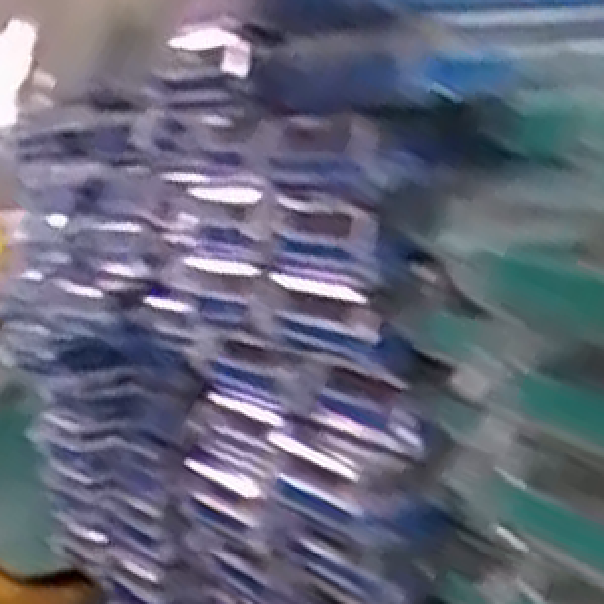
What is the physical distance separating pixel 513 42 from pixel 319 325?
3.28 inches

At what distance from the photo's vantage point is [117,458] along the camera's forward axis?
57.4cm

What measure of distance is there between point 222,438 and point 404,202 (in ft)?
0.435

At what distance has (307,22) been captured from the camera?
359 millimetres

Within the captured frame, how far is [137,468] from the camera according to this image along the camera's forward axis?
56.3cm

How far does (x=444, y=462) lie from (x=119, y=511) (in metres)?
0.240

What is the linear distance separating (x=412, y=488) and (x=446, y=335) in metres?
0.046

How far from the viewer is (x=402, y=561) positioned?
356 millimetres

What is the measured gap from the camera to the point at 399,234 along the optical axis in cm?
33.5

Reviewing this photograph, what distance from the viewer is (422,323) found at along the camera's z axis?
0.329 m

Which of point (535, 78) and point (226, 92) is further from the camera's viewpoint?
point (226, 92)

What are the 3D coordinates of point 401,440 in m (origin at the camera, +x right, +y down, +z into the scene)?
(0.023, 0.032, 0.352)

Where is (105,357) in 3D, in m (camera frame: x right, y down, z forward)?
(-0.074, 0.021, 0.579)

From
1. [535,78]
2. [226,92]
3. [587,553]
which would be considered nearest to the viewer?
[587,553]

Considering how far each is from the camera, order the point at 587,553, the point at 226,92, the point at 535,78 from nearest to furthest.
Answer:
the point at 587,553 < the point at 535,78 < the point at 226,92

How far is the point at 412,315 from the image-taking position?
1.084ft

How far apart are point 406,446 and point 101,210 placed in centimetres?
24.0

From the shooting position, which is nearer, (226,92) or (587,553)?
(587,553)

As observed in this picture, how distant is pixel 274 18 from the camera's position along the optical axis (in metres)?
0.369

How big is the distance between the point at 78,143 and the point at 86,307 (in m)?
0.067

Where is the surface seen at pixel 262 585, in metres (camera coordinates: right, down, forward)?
(-0.011, 0.081, 0.432)

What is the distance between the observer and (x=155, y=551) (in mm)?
539
